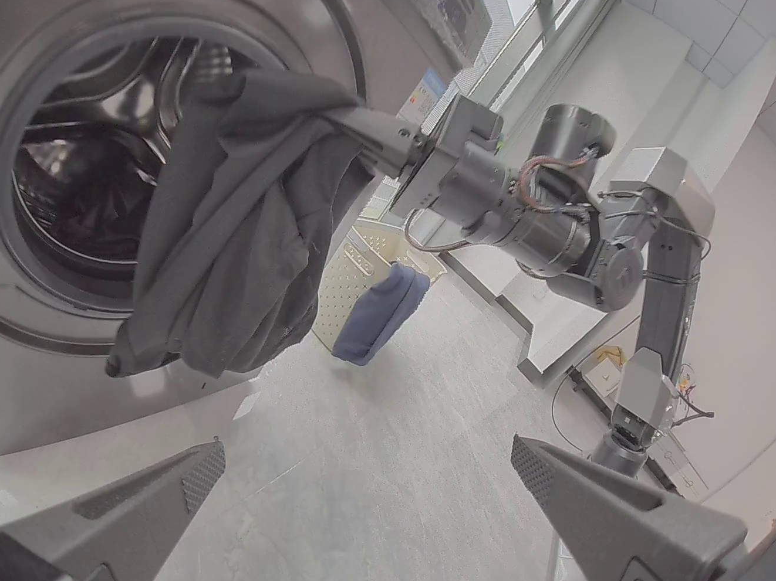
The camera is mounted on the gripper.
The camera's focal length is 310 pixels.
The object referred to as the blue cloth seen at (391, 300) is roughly 12.4 in long.
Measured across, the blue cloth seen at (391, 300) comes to 5.0 in.
